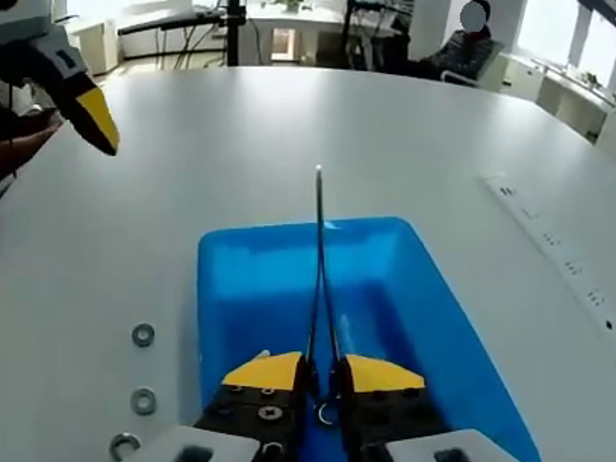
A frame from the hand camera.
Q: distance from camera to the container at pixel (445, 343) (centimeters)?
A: 14.7
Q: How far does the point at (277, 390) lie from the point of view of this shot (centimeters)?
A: 8.4
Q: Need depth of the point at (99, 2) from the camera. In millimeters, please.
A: 2730
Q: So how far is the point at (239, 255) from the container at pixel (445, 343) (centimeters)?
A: 11.8
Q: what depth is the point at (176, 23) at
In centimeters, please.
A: 60.1
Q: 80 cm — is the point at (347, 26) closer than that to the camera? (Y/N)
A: N
